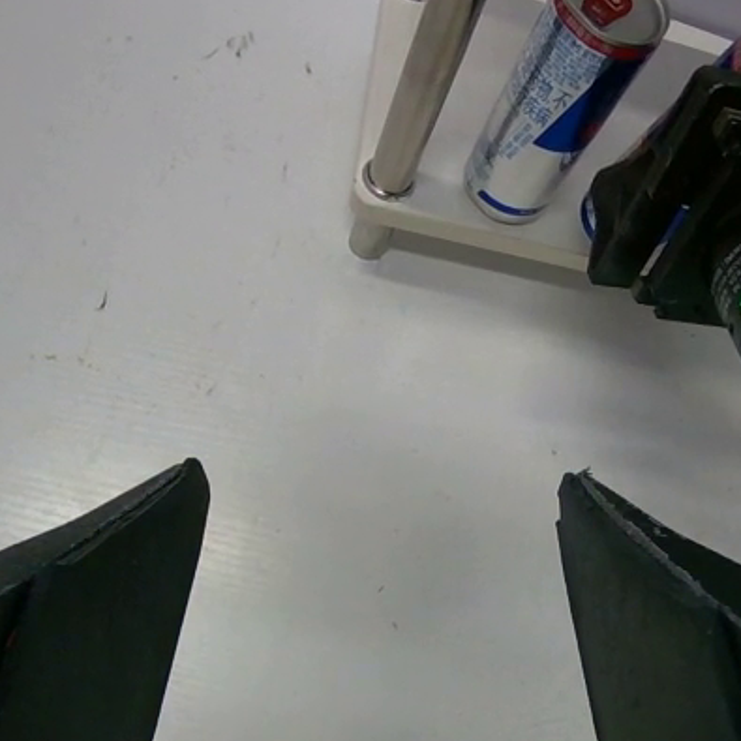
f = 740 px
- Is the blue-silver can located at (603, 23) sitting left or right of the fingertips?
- right
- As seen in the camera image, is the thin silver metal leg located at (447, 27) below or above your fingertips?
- above
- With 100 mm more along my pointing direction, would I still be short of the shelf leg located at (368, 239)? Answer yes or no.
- yes
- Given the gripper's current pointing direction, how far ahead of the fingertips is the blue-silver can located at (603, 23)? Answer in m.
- ~0.237 m
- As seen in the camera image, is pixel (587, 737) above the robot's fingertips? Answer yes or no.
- no
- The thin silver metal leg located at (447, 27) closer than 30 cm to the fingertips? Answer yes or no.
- yes
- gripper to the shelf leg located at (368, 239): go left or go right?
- left
